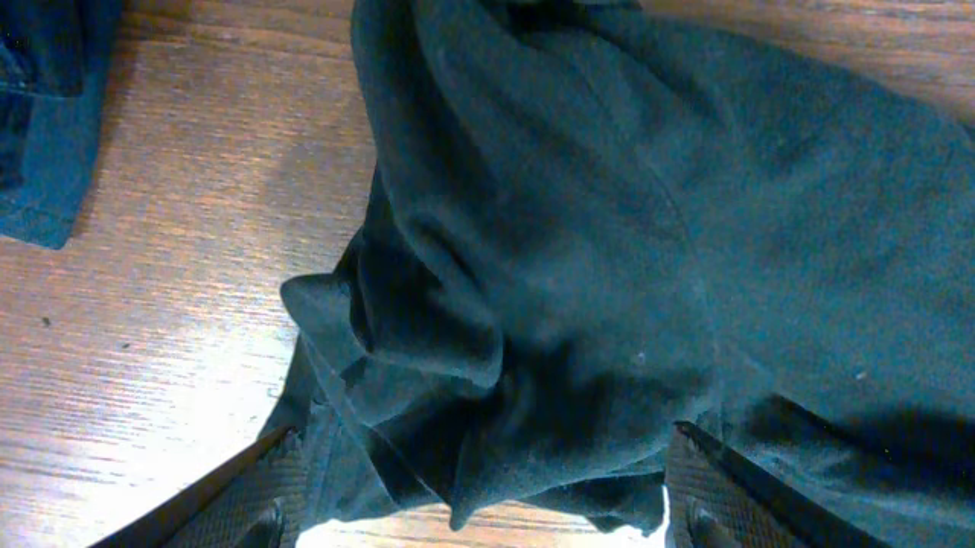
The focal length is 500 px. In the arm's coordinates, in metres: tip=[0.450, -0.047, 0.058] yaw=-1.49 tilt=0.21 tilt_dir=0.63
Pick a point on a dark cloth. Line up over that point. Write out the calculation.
Dark cloth: pixel (55, 44)
Where the gripper would land: (508, 328)
Gap right in the image ≈ -0.107 m
Gap up in the image ≈ 0.078 m
Image right, in the arm's axes = (cos(yaw), sin(yaw)) = (cos(-1.49), sin(-1.49)) = (0.081, -0.997)
Image up, in the arm's axes = (-sin(yaw), cos(yaw)) = (0.997, 0.081)
Move = gap right × image right + gap up × image up = -0.107 × (0.081, -0.997) + 0.078 × (0.997, 0.081) = (0.069, 0.113) m
Target = tip + move = (0.450, -0.047) + (0.069, 0.113) = (0.519, 0.066) m
Distance to move = √(0.069² + 0.113²) = 0.132 m
Lined up before the move (within 0.02 m)? 0.132 ≥ 0.02, so no
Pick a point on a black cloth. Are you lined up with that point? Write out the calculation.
Black cloth: pixel (661, 245)
Where the gripper would land: (508, 328)
Gap right in the image ≈ 0.044 m
Gap up in the image ≈ 0.028 m
Image right, in the arm's axes = (cos(yaw), sin(yaw)) = (cos(-1.49), sin(-1.49)) = (0.081, -0.997)
Image up, in the arm's axes = (-sin(yaw), cos(yaw)) = (0.997, 0.081)
Move = gap right × image right + gap up × image up = 0.044 × (0.081, -0.997) + 0.028 × (0.997, 0.081) = (0.031, -0.042) m
Target = tip + move = (0.450, -0.047) + (0.031, -0.042) = (0.481, -0.089) m
Distance to move = √(0.031² + (-0.042)²) = 0.052 m
Lined up (within 0.02 m)? 0.052 ≥ 0.02, so no
